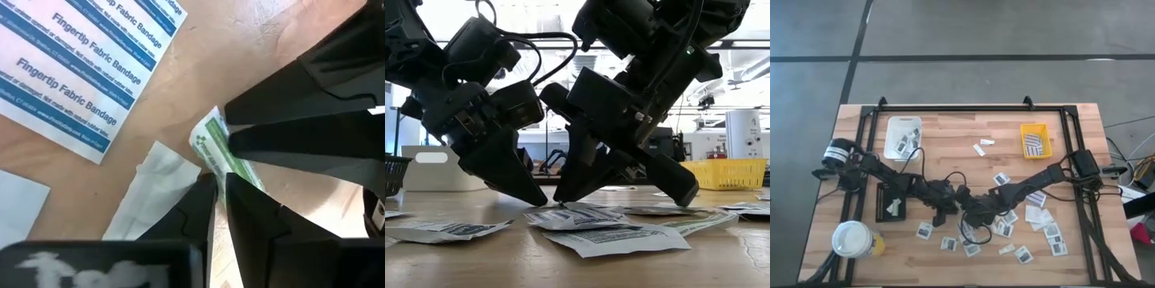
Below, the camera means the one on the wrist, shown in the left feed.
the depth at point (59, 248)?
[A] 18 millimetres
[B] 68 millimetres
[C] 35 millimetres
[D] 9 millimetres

C

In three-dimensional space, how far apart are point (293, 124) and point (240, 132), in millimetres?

22 millimetres

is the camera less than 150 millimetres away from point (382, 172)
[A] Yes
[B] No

A

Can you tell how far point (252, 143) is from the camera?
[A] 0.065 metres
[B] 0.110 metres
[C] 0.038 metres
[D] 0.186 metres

B

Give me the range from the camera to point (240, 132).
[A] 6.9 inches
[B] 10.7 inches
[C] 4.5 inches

C

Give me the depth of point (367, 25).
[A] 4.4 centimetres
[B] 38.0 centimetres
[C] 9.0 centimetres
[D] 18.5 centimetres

C

